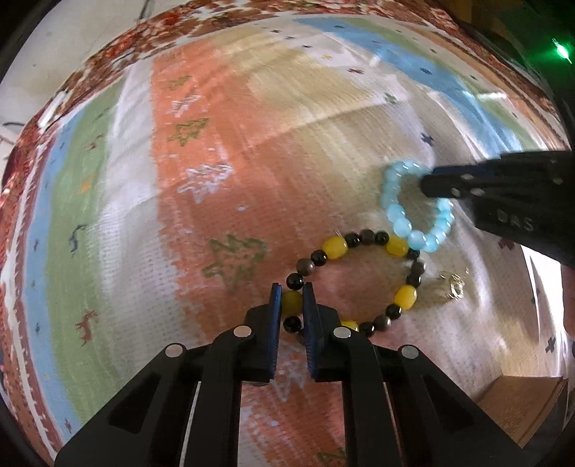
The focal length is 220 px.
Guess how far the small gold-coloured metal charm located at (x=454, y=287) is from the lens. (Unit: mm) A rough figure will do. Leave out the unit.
114
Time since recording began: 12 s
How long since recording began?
12 s
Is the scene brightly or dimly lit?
Brightly lit
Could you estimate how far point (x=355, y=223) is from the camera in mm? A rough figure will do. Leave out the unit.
134
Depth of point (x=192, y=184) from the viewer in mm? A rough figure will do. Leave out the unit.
151
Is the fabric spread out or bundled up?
Spread out
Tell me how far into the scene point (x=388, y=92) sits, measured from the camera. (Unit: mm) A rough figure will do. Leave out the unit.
180
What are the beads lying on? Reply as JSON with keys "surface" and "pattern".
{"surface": "fabric", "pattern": "striped with floral motifs"}
